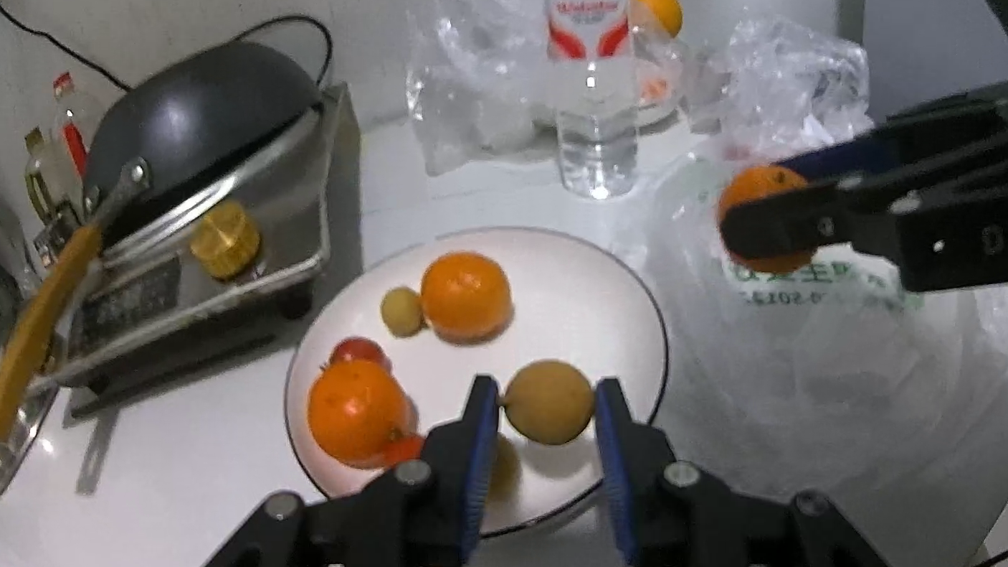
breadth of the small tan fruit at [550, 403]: 2.5 centimeters
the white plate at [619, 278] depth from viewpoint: 21.5 centimeters
